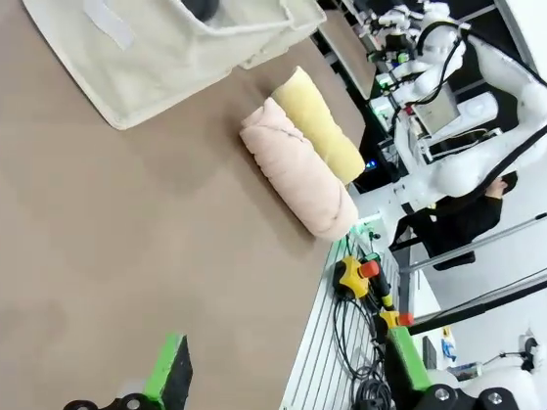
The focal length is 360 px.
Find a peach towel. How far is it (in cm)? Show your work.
Pixel: (316, 196)
Endpoints: (252, 114), (345, 234)
Apparent span = sqrt((345 - 252)^2 + (234 - 114)^2) = 152 px
Actual span ≈ 20.7 cm
Depth = focal length * actual span / apparent span = 360 * 20.7 / 152 = 49.0 cm
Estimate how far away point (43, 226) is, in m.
0.221
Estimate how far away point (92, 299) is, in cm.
23.7
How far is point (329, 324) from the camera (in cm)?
75.8
